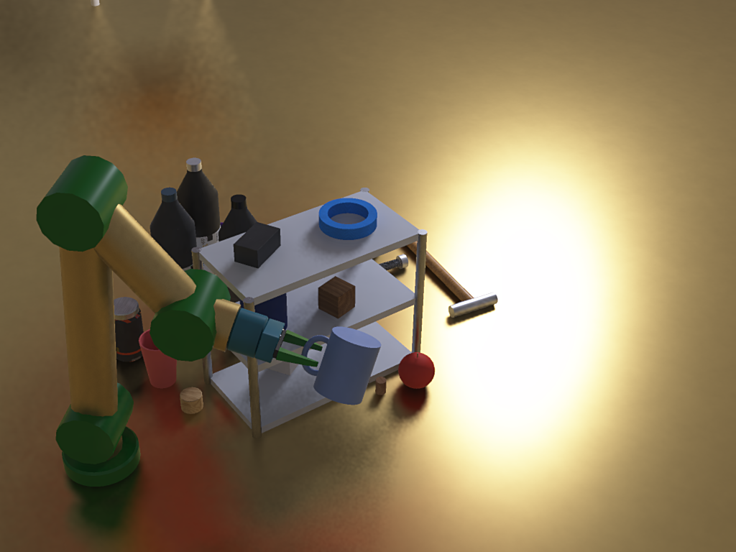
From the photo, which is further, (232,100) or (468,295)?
(232,100)

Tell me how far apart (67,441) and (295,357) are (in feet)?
1.506

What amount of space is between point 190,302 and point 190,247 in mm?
498

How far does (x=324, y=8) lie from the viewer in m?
3.684

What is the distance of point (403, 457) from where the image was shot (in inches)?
76.26

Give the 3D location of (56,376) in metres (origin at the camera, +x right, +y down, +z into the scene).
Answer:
(-0.611, 0.198, 2.102)

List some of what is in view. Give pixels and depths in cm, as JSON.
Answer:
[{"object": "mug", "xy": [344, 364], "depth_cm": 166.9}, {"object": "hammer", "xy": [457, 288], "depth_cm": 232.2}]

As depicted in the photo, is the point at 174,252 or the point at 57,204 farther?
the point at 174,252

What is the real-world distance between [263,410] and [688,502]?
780 mm

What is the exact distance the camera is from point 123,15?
11.827 feet

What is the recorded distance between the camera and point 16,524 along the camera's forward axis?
1796 millimetres

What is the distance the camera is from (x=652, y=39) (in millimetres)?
3509

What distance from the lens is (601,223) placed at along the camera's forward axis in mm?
2590

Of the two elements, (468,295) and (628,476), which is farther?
(468,295)

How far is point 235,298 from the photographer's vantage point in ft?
7.056

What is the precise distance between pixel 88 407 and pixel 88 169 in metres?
0.435

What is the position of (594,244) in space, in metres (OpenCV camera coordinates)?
(0.532, -0.075, 2.515)

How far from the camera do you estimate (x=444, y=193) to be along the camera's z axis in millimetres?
2691
